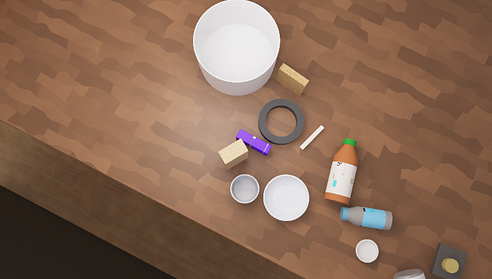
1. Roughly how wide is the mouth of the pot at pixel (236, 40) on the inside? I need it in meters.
0.187 m
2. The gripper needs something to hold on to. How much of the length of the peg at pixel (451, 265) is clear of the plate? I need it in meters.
0.015 m
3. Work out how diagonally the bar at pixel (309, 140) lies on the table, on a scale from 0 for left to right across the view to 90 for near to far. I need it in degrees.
45°
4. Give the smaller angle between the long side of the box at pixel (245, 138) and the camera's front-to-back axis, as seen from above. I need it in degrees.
64°
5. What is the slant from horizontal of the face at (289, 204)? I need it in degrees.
0°
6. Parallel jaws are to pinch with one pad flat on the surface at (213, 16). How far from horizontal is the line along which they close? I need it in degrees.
1°
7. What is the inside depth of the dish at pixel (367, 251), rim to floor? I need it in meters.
0.009 m
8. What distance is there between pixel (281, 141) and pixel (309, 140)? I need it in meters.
0.071 m
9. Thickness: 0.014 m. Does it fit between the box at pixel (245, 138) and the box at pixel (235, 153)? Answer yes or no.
no
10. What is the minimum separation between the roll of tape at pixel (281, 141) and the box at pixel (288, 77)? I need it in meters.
0.027 m
